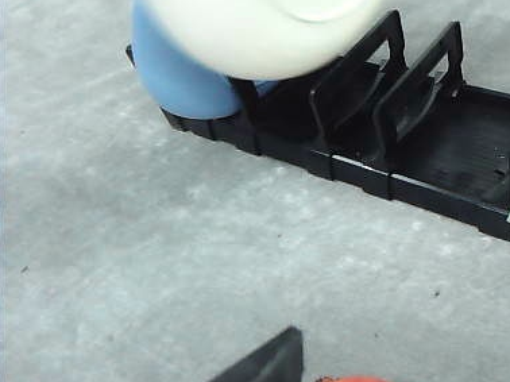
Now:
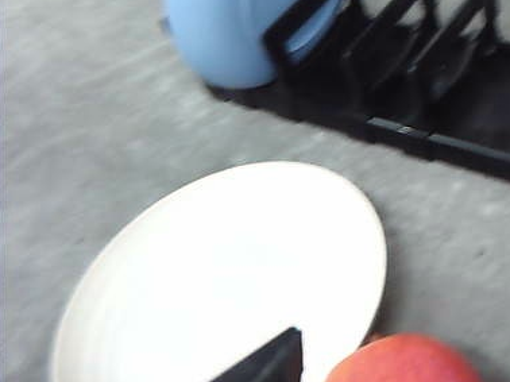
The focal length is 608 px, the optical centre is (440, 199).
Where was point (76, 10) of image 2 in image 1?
[36, 30]
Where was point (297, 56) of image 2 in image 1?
[262, 89]
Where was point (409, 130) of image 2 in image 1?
[370, 169]
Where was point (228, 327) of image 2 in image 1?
[177, 363]
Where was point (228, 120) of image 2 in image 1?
[187, 150]
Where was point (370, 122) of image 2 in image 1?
[332, 158]
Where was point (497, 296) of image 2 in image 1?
[451, 337]
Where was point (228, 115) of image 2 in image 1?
[187, 145]
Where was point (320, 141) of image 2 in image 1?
[280, 175]
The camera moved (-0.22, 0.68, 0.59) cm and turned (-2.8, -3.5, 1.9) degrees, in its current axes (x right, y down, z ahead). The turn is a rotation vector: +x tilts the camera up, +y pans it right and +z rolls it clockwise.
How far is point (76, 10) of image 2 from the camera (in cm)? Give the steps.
Match in image 1: (36, 30)
Lens distortion: small
With the camera's turn undone = (36, 30) rotated by (2.8, 3.5, -1.9) degrees = (77, 17)
Shift in y = 17 − 10 = 7 px, too small to triangulate
Depth by eye ≈ 69.0 cm
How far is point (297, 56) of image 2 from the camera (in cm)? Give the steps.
Match in image 1: (262, 89)
Lens distortion: small
With the camera's turn undone = (262, 89) rotated by (2.8, 3.5, -1.9) degrees = (296, 65)
Shift in y = 65 − 56 = 9 px, too small to triangulate
Depth by eye ≈ 46.7 cm
